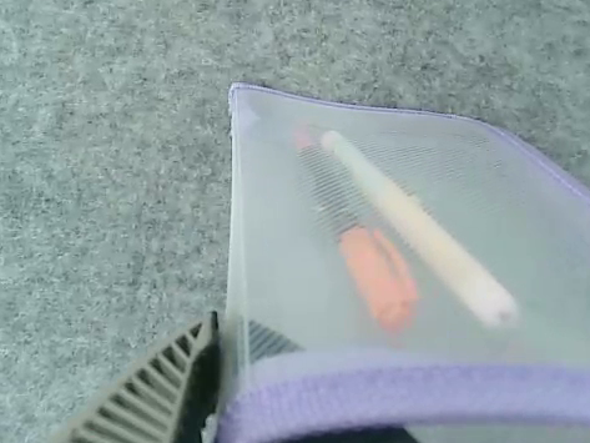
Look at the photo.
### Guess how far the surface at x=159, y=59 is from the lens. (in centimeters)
Maybe 27.8 centimeters.

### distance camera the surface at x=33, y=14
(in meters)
Roughly 0.277 meters from the viewpoint.

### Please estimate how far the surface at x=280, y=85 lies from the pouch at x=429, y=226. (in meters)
Approximately 0.101 meters.

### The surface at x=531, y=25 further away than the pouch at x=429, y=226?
Yep.

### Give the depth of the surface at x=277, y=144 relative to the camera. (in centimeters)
26.0 centimeters.

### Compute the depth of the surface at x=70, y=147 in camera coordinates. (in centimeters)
Looks like 26.7 centimeters.

